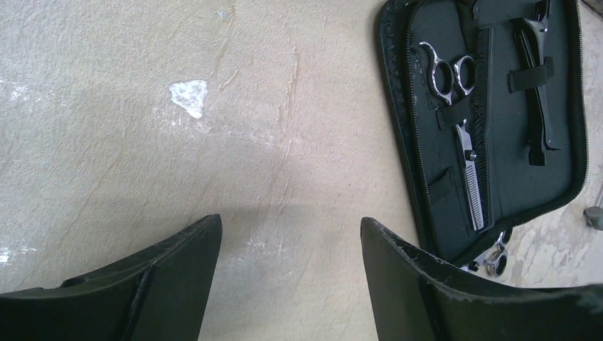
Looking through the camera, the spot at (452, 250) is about 0.251 m away.
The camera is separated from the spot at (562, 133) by 0.268 m.
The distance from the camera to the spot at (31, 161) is 0.113 m.
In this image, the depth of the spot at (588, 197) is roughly 0.419 m.
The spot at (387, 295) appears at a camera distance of 0.099 m.
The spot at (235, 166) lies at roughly 0.154 m from the camera.
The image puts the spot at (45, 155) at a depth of 0.115 m.
